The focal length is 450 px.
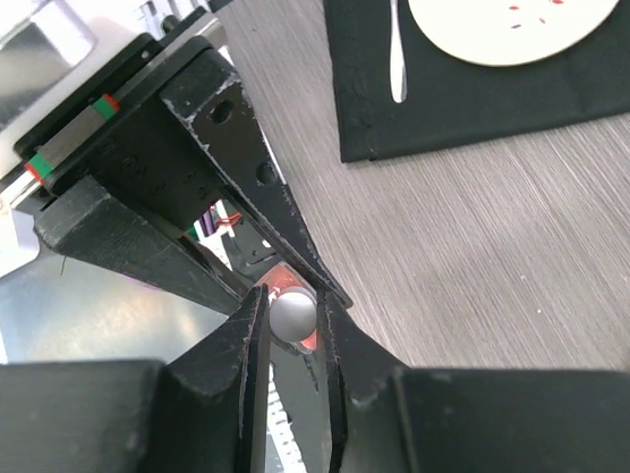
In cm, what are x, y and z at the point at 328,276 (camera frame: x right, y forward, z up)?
(0.5, 18.3, -1.6)

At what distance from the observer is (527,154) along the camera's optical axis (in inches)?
17.43

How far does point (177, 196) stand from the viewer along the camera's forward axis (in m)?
0.174

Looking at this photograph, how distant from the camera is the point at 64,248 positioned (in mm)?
116

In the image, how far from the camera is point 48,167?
0.116m

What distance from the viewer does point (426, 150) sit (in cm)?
46.7

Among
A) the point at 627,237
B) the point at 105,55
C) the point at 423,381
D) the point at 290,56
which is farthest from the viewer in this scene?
the point at 290,56

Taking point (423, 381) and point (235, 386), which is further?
point (235, 386)

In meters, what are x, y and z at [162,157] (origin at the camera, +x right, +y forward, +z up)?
(-0.050, 0.145, 0.026)

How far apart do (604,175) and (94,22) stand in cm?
45.1

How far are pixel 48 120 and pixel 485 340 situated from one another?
411 mm

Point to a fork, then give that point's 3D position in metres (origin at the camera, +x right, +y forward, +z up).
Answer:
(393, 33), at (0.087, 0.496, 0.224)

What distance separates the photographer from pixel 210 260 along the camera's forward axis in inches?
7.08

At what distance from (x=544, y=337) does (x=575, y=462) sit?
43.7 centimetres

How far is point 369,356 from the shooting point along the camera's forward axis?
3.46 inches

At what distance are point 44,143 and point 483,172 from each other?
41.4cm

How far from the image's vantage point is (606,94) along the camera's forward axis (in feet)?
1.386

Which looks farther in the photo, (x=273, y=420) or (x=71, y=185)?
(x=273, y=420)
